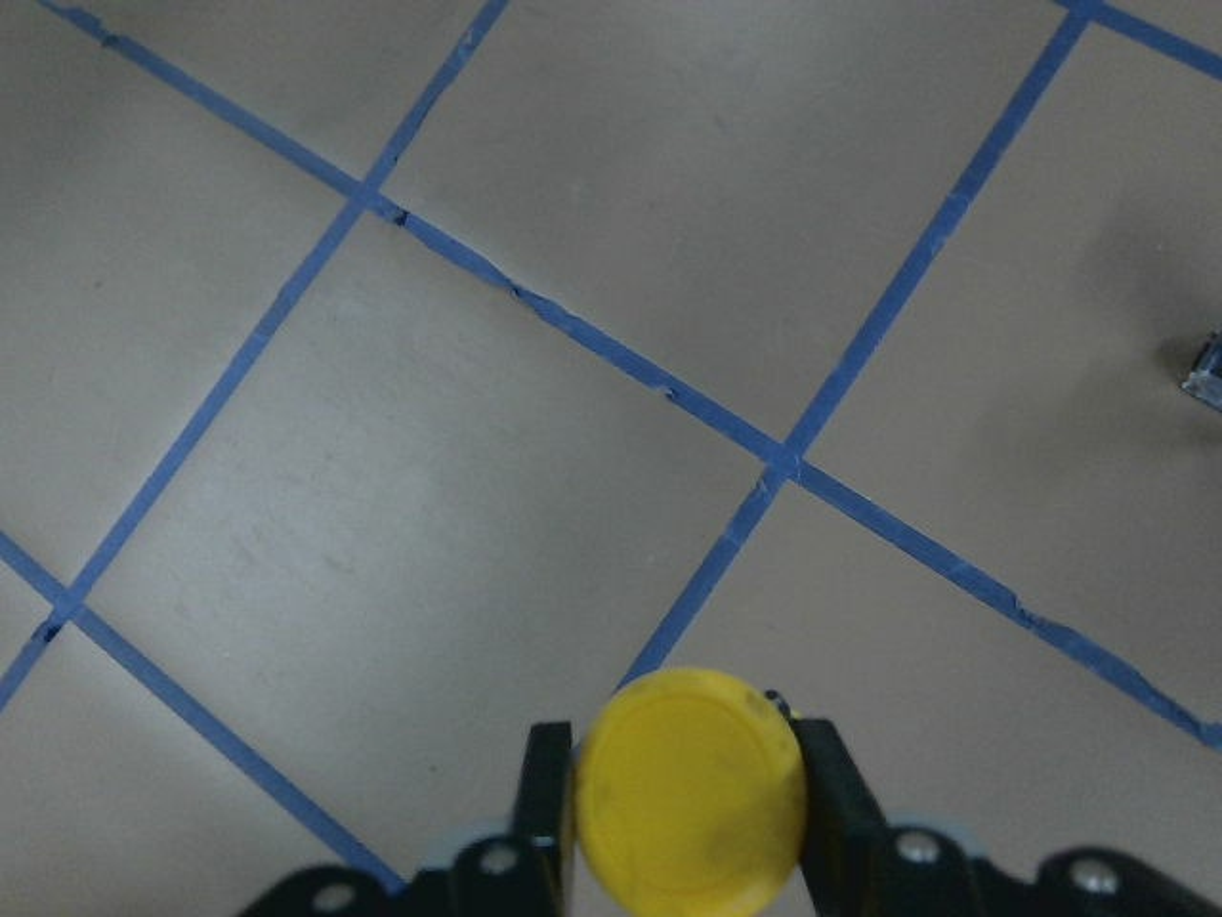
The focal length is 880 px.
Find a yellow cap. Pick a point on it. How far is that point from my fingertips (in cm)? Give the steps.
Where the fingertips would meet: pixel (681, 785), depth ≈ 16.0 cm
Yellow cap: pixel (690, 768), depth ≈ 13.9 cm
Forward = object depth - fingertip depth = 13.9 - 16.0 = -2.1 cm
Right of the fingertips ≈ 0.0 cm
Down from the fingertips ≈ -1.0 cm
Distance = √(forward² + right² + down²) = √((-2.1)² + 0.0² + (-1.0)²) = 2.3 cm
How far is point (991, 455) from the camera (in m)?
0.359
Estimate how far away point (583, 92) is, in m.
0.416
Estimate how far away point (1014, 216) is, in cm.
37.2
